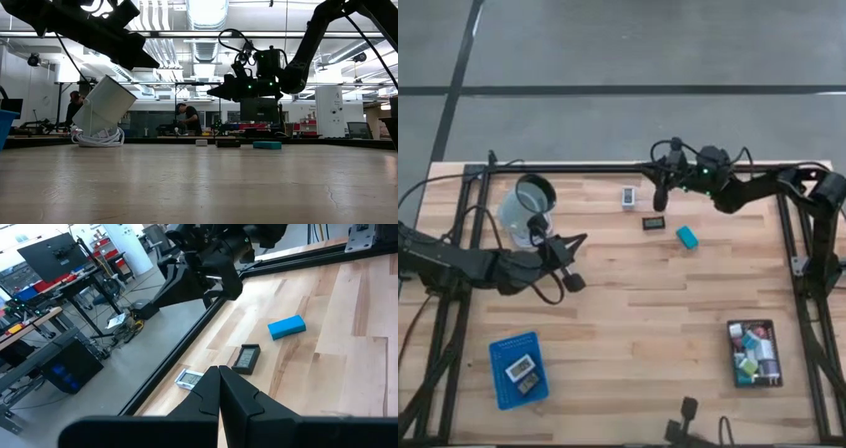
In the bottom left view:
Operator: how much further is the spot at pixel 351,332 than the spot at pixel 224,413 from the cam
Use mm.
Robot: 232
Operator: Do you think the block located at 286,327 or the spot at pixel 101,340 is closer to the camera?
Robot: block located at 286,327
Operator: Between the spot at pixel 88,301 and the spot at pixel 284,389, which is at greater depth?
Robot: spot at pixel 88,301
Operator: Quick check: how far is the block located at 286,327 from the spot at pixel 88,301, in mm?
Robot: 4044
